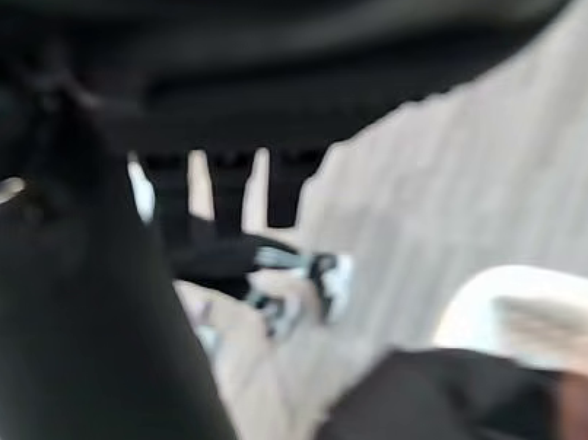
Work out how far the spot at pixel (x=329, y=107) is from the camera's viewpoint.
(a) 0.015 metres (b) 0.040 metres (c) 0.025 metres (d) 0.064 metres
d
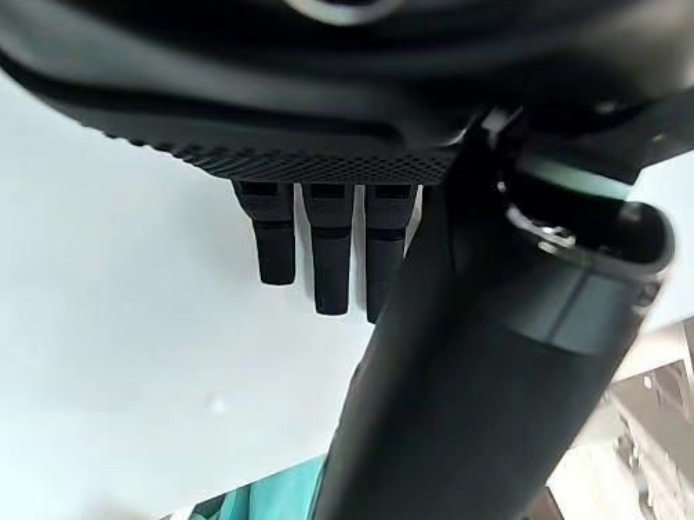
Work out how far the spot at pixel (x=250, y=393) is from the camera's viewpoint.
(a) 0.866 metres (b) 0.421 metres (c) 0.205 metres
c
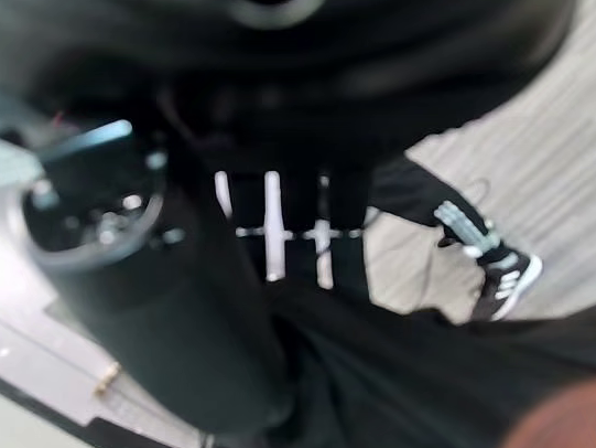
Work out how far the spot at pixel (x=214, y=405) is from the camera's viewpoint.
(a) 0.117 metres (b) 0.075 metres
b
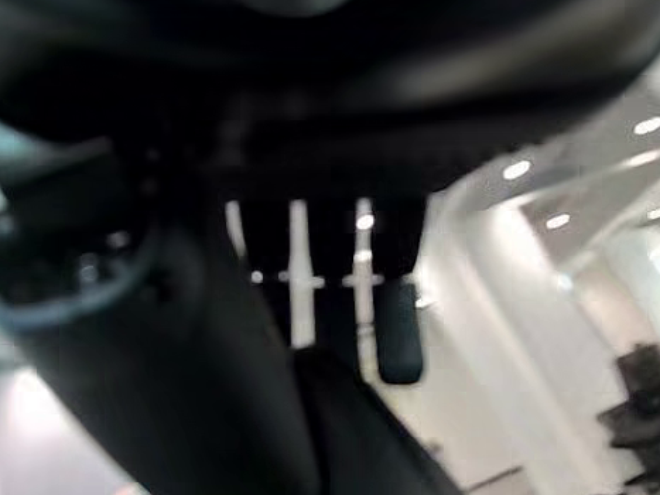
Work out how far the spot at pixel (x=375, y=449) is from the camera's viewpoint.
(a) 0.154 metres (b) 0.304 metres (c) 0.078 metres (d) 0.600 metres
c
